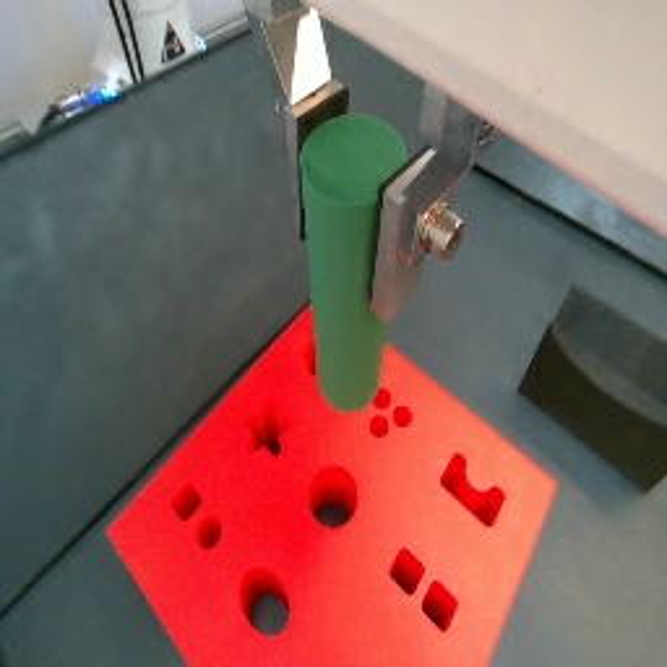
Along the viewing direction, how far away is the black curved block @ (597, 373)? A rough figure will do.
Close to 16 inches.
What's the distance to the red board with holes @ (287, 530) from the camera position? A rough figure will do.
The red board with holes @ (287, 530) sits about 11 inches away.
